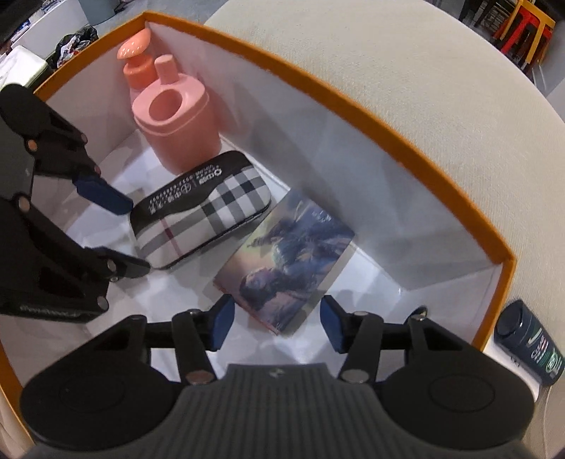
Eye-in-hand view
The distance between the camera and the spot at pixel (132, 42) comes out to 4.7 in.
Relative to the camera, the spot at pixel (467, 99) is deeper than the spot at pixel (335, 448) by 3.9 in.
From the look of it, the spot at pixel (261, 200) is 6.1 in from the camera.
The camera sees the spot at pixel (305, 43) at a depth of 6.0 in.
The distance from the camera to the spot at pixel (177, 231) is 5.8 in.
In the real scene, the spot at pixel (467, 99) and the spot at pixel (177, 231) are separated by 8.5 in, point to point.
